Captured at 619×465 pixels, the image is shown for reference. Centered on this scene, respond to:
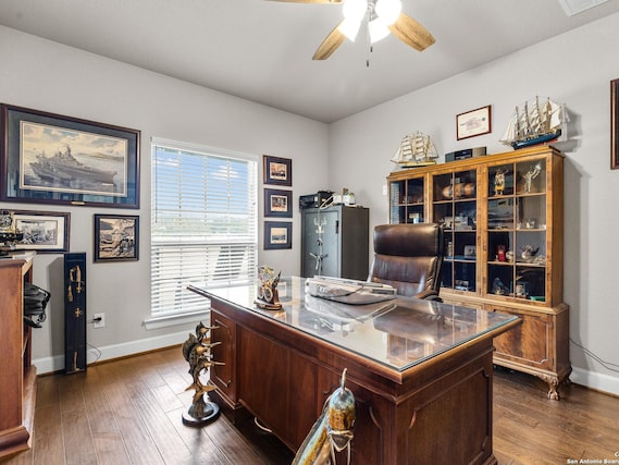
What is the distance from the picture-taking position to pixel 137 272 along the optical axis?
3200 mm

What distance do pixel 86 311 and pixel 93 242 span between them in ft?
2.00

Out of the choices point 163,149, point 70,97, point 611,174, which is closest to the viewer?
point 611,174

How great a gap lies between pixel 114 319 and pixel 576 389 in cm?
391

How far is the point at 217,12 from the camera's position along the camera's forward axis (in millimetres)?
2359

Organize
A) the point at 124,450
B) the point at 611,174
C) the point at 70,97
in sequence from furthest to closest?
1. the point at 70,97
2. the point at 611,174
3. the point at 124,450

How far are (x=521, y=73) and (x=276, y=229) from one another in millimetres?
2974

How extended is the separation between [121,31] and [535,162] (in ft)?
11.3

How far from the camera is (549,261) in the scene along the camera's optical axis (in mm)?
2455

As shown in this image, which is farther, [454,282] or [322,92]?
[322,92]

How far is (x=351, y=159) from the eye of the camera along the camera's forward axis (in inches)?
175

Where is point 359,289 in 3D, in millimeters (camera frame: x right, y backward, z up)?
(274, -1785, -309)

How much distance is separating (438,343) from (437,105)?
10.1 ft

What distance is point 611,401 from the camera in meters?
2.29

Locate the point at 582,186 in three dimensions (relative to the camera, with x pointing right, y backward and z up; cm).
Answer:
(214, -255, 36)

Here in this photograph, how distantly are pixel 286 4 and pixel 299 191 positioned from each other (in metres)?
2.42

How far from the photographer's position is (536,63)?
2.77 metres

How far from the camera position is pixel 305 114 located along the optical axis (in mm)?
4454

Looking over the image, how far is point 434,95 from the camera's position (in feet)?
11.5

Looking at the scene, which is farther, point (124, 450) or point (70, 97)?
point (70, 97)

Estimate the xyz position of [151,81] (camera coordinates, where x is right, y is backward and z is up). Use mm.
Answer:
(-1568, -3266, 1503)

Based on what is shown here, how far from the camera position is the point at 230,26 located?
8.28ft

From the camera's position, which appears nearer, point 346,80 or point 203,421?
point 203,421
